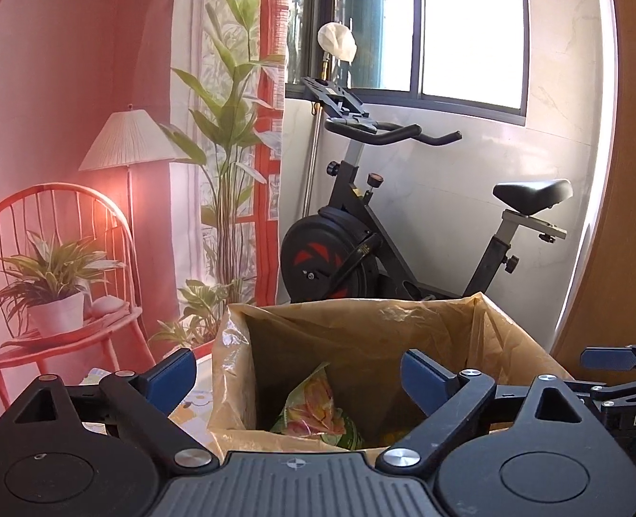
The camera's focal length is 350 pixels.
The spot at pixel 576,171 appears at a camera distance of 0.920 m.
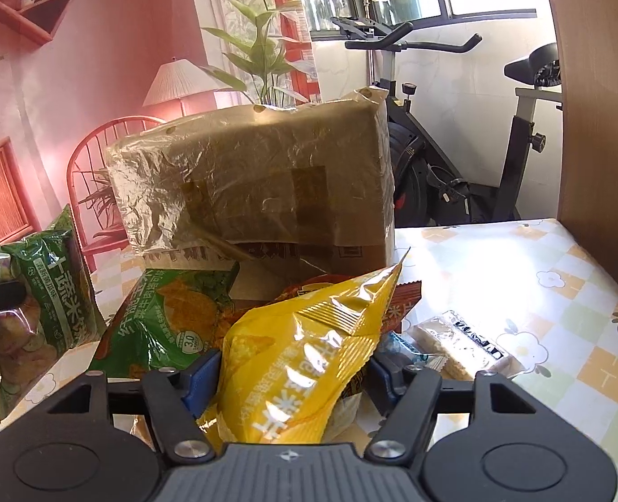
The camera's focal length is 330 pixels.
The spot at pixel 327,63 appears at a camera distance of 1.400 m.
